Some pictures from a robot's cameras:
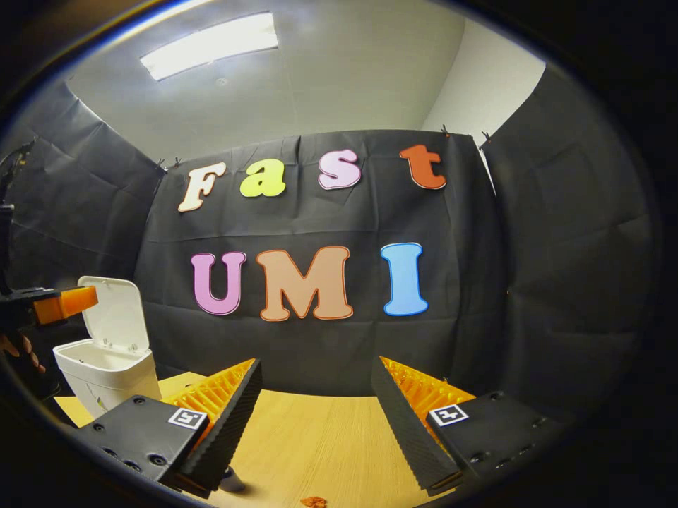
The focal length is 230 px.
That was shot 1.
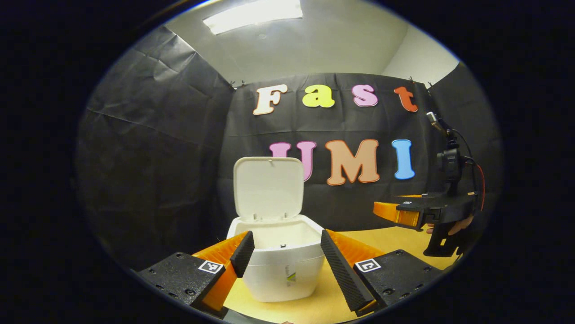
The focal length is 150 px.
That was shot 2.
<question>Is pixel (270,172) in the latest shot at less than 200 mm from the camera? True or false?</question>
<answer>false</answer>
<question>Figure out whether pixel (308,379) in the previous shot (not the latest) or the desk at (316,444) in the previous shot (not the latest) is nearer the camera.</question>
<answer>the desk at (316,444) in the previous shot (not the latest)</answer>
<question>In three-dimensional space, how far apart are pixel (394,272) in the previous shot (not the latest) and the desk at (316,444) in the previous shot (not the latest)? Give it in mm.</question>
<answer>679 mm</answer>
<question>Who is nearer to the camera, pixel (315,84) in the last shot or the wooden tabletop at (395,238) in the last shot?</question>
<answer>the wooden tabletop at (395,238) in the last shot</answer>
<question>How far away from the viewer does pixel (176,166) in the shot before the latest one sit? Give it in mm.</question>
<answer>1173 mm</answer>
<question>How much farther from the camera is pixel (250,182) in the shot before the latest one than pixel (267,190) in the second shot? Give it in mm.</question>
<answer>635 mm</answer>
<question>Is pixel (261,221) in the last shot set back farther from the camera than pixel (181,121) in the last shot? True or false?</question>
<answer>false</answer>
